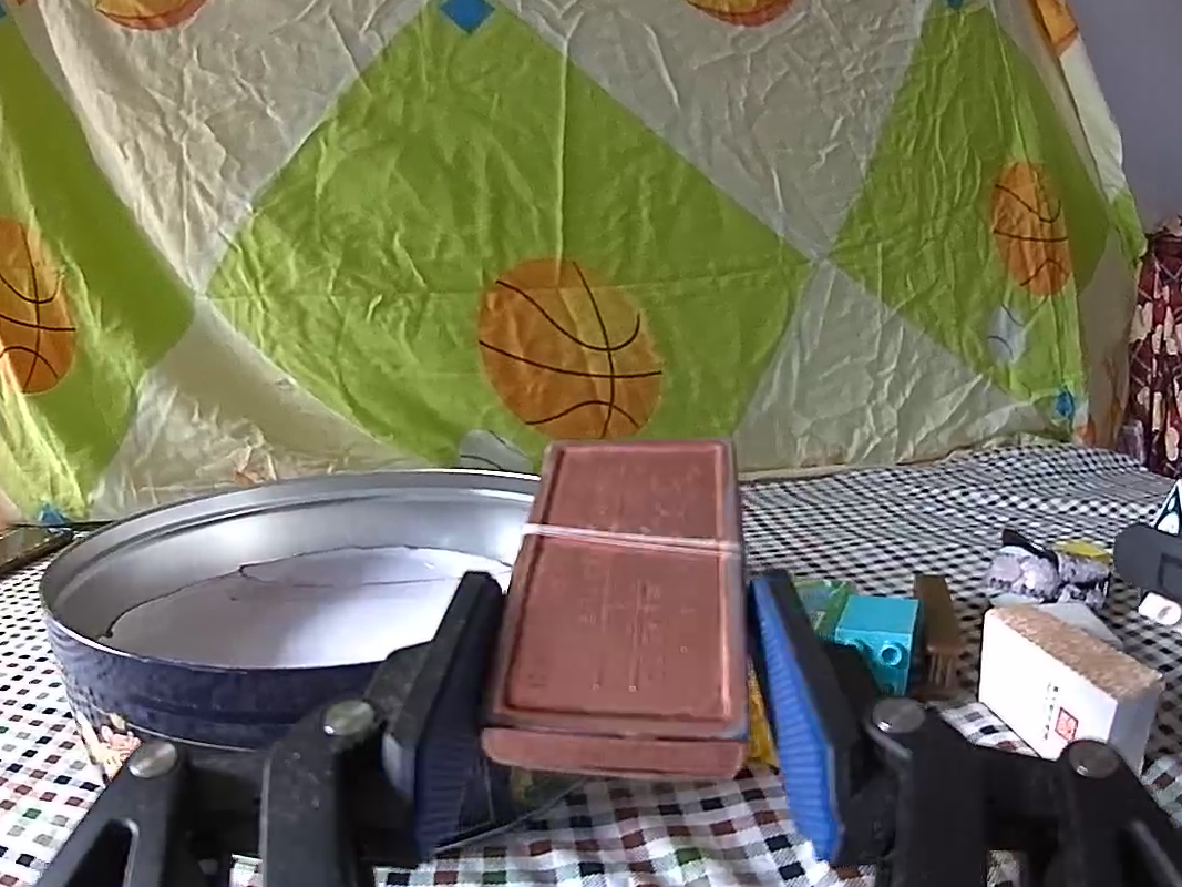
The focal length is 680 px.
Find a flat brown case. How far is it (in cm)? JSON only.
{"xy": [623, 601], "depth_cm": 11.5}
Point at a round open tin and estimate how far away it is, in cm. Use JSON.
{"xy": [254, 600], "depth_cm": 33.6}
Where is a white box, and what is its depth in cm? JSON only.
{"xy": [1066, 679], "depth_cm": 17.5}
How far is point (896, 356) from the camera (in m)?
0.65
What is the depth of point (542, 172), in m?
0.54
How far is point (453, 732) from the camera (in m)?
0.09
